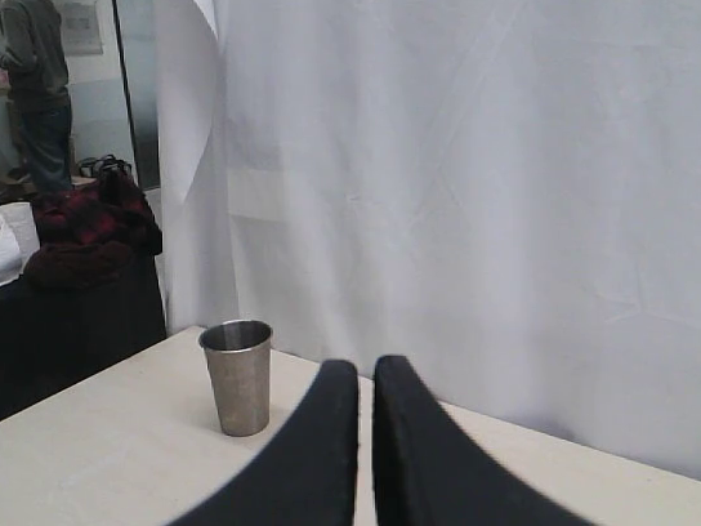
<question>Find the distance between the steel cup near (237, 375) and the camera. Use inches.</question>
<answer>30.5 inches</answer>
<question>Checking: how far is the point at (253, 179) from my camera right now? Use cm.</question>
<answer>96.6 centimetres</answer>
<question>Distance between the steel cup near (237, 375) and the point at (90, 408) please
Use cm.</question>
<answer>23.8 centimetres</answer>
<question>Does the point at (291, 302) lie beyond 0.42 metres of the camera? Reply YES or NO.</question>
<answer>YES</answer>
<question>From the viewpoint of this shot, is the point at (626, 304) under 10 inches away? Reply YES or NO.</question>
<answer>NO</answer>
